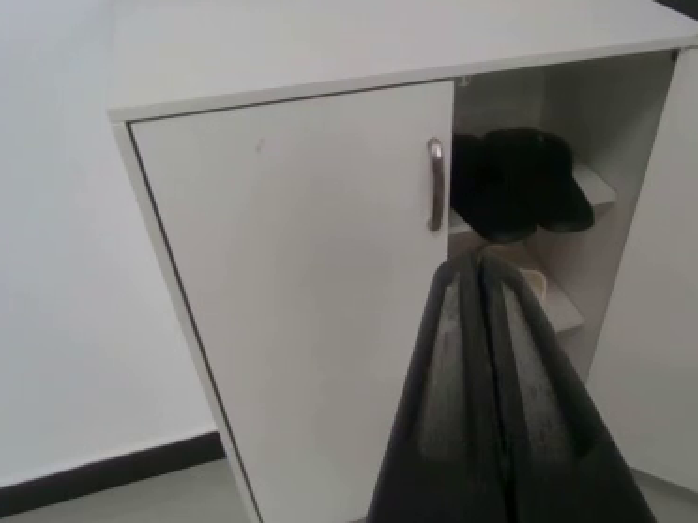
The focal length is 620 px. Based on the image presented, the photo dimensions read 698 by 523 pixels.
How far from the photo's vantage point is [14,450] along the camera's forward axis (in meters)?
0.987

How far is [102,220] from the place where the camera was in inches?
31.56

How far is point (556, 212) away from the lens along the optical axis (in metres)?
0.664

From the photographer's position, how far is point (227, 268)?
21.07 inches

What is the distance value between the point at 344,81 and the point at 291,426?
0.389 metres

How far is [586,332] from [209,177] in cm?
58.5

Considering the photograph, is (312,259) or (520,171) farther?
(520,171)

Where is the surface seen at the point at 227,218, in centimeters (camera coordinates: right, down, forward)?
(-9.4, -3.3, 50.6)

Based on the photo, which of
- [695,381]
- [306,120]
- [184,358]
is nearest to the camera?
[306,120]

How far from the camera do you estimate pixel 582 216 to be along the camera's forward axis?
0.661m

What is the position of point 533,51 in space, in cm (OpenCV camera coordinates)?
(15.1, -17.1, 49.1)

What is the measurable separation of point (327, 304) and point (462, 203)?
20.3 cm

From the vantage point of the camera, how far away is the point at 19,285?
827mm

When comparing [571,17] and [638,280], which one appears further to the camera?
[638,280]

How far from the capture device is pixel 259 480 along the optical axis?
72.4cm

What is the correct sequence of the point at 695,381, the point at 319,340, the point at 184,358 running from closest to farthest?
1. the point at 319,340
2. the point at 695,381
3. the point at 184,358

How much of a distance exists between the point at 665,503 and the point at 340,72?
37.35 inches

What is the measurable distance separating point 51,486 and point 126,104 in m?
0.838

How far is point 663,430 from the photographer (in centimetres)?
81.0

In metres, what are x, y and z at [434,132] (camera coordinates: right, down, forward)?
(0.072, -0.107, 0.509)

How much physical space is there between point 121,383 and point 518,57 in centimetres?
75.7

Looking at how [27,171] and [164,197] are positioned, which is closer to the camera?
[164,197]

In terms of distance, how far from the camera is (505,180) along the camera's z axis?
0.706m
